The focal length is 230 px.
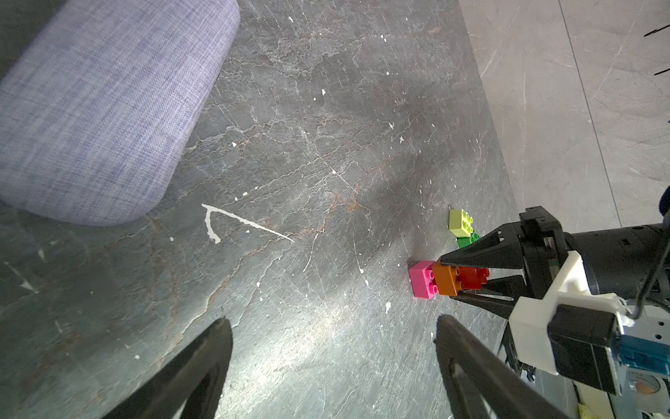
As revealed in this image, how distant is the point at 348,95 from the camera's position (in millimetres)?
261

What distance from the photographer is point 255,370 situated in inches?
5.98

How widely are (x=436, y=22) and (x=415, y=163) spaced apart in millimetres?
350

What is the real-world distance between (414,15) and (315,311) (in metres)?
0.481

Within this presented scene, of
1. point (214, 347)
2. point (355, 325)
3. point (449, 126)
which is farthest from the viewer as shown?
point (449, 126)

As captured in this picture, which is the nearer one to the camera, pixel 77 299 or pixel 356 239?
pixel 77 299

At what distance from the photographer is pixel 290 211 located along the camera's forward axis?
18.9 centimetres

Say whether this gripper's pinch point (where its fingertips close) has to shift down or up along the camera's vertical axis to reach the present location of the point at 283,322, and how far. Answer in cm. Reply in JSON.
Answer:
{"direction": "down", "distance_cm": 3.2}

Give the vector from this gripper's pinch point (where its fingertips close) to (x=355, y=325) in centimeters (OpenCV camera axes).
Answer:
(1.9, 5.5, 11.6)

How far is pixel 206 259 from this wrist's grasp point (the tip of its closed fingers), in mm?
95

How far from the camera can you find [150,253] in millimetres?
128

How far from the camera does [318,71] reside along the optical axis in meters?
0.237

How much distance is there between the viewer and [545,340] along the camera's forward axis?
13.8 cm

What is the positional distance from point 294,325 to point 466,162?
1.430ft

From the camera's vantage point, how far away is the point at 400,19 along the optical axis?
1.245 feet

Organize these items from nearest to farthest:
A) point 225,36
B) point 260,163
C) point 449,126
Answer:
1. point 225,36
2. point 260,163
3. point 449,126

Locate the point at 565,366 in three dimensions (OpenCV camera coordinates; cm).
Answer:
(13.3, 8.9, 13.4)

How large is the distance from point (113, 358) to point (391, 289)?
0.716 ft

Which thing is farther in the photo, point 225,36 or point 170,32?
point 225,36

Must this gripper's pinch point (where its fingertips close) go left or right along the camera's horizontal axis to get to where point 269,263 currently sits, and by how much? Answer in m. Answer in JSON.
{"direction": "left", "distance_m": 0.047}

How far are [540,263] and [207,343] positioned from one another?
0.837 feet

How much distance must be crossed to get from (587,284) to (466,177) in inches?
11.76

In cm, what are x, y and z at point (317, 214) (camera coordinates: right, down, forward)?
(-1.5, 1.1, 20.5)

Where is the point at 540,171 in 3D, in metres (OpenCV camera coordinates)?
(0.575, -0.074, 0.652)

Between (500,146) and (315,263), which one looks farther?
(500,146)

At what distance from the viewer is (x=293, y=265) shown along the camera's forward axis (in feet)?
0.597

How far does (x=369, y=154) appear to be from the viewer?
267mm
